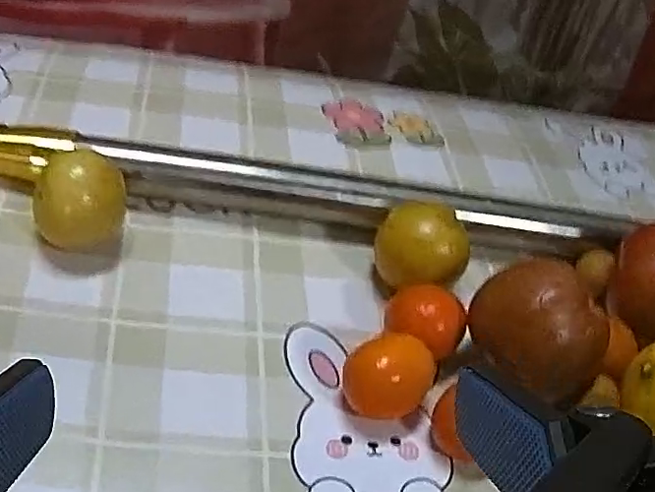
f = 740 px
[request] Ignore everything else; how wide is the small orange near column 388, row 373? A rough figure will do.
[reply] 4 cm
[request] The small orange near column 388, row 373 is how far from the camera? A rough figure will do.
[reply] 29 cm
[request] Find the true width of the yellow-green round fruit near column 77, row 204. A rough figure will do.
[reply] 4 cm
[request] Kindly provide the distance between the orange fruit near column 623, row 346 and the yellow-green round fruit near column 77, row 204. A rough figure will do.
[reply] 27 cm
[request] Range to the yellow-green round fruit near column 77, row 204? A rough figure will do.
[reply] 33 cm
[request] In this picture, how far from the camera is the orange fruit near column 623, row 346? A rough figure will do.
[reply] 32 cm
